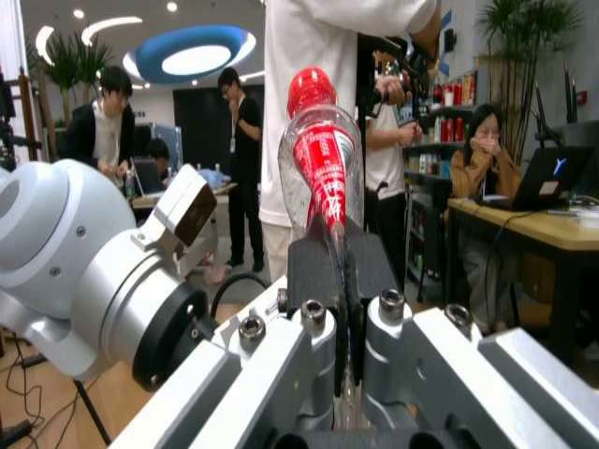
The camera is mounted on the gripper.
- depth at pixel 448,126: 259.4 cm.
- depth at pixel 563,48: 281.0 cm.
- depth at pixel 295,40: 80.1 cm.
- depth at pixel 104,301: 22.3 cm.
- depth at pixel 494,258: 180.9 cm.
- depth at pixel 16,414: 158.3 cm.
